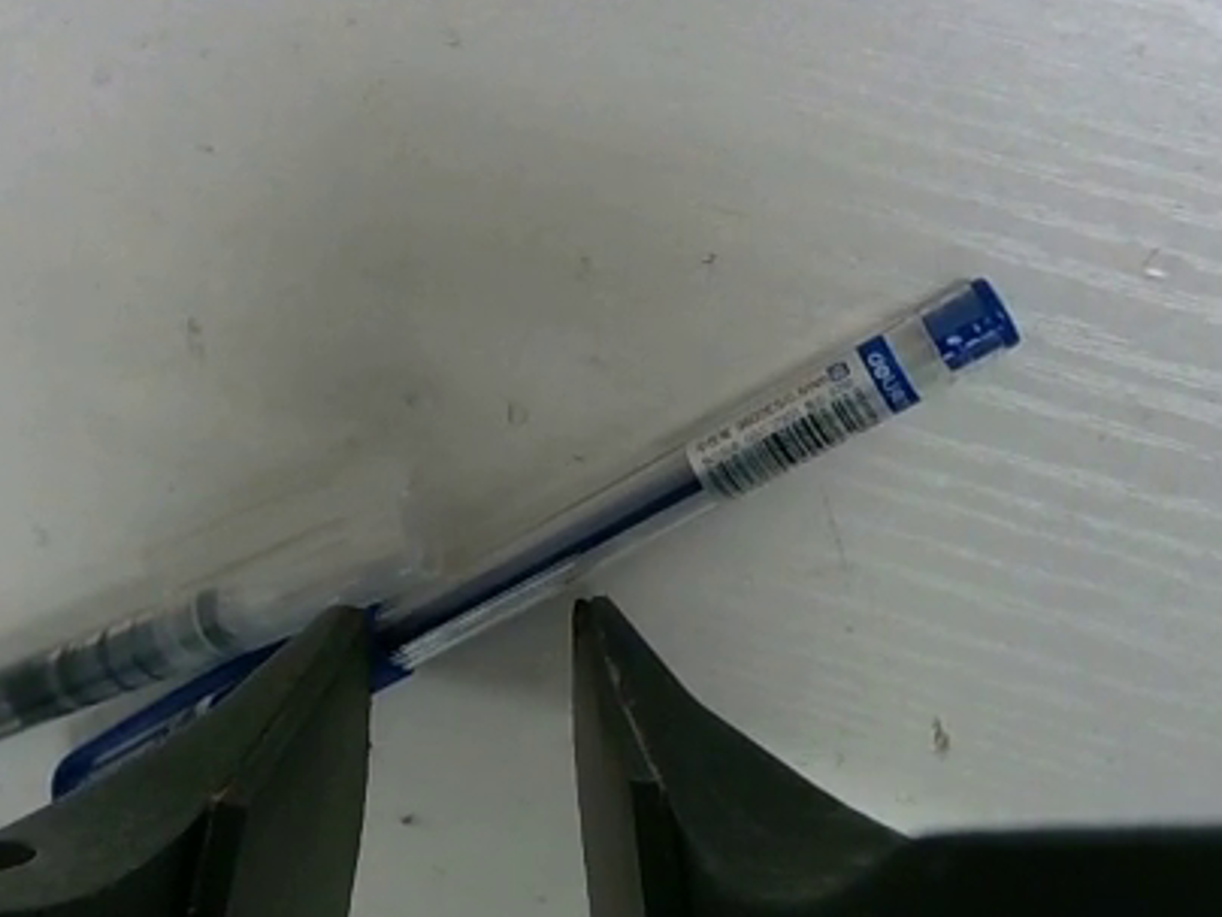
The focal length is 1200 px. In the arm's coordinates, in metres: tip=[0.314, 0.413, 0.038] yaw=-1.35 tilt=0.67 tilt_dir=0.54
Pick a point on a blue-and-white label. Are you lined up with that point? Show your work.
Blue-and-white label: pixel (881, 364)
Where the gripper would land if it went straight down: (484, 610)
Gap right in the picture ≈ 0.047 m
Gap up in the picture ≈ 0.033 m
Picture right, in the arm's axes = (cos(yaw), sin(yaw)) = (cos(-1.35), sin(-1.35)) = (0.219, -0.976)
Picture up, in the arm's axes = (-sin(yaw), cos(yaw)) = (0.976, 0.219)
Move = gap right · picture right + gap up · picture up = 0.047 · (0.219, -0.976) + 0.033 · (0.976, 0.219) = (0.043, -0.039) m
Goal = tip + move = (0.314, 0.413) + (0.043, -0.039) = (0.357, 0.374) m
Distance to move = √(0.043² + (-0.039)²) = 0.058 m
Lined up (within 0.02 m)? 0.058 ≥ 0.02, so no
